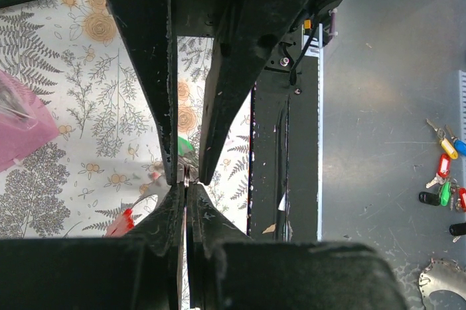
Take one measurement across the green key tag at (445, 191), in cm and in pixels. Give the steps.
Physical size ≈ 4.3 cm
Opposite edges: (445, 183), (445, 205)
Size in the image = 205 - 183 = 22 px
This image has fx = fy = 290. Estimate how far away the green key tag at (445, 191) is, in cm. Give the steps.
Depth = focal length * physical size / size in the image = 290 * 4.3 / 22 = 56.7 cm
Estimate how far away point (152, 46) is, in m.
0.10
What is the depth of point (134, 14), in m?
0.09
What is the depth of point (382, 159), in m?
0.51
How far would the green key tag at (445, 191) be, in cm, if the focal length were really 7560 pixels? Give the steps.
Depth = focal length * physical size / size in the image = 7560 * 4.3 / 22 = 1477.6 cm
